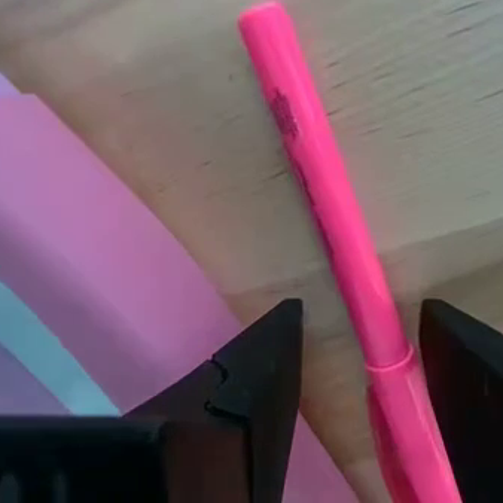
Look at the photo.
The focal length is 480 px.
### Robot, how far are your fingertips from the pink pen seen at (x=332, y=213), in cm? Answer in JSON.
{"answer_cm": 3}

